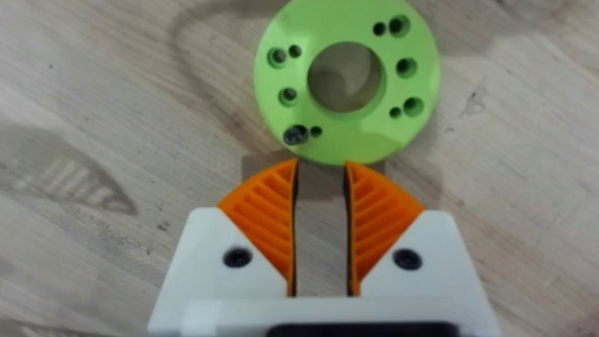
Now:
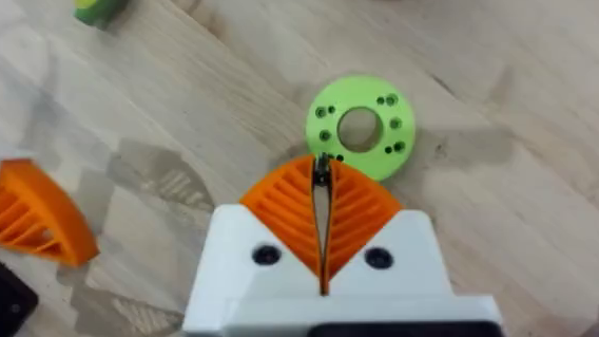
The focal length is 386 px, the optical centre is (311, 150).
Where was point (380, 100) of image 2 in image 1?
[378, 29]
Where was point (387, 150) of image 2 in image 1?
[393, 113]
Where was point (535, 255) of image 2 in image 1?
out of view
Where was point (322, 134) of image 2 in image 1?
[283, 94]
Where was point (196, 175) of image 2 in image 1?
[95, 164]
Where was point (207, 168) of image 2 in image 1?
[109, 152]
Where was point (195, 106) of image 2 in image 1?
[65, 53]
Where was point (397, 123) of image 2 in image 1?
[407, 65]
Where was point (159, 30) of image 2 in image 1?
out of view
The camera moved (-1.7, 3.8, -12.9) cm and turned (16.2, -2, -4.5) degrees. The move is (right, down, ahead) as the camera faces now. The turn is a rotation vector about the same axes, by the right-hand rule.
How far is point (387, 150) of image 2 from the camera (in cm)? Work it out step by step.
In image 1: (393, 113)
Lens distortion: small
Without the rotation = (393, 113) rotated by (-16.2, 2, 4.5) degrees = (407, 230)
Shift in y = 230 − 150 = 80 px
Pixels from centre = 230 − 150 = 80 px
Depth = (focal length × move down − pixels from centre × move ahead) / shift = (386 × 3.8 − 80 × (-12.9)) / 80 = (1466.8 − (-1032)) / 80 = 2498.8 / 80 = 31.2 cm
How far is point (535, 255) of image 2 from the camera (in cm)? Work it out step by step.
In image 1: out of view, so can't triangulate
Depth by eye ≈ 32.7 cm
